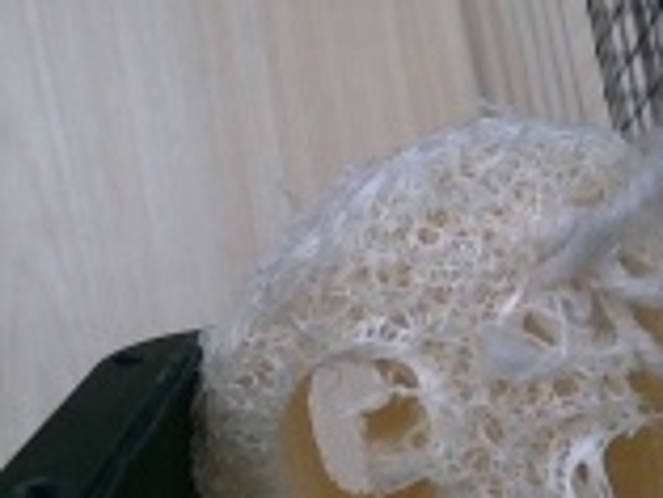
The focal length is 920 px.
<question>Point to a pale loofah sponge, then give the depth in centimetres.</question>
<answer>[500, 441], 8.0 cm</answer>
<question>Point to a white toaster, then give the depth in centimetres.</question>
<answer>I can't spot any white toaster.</answer>
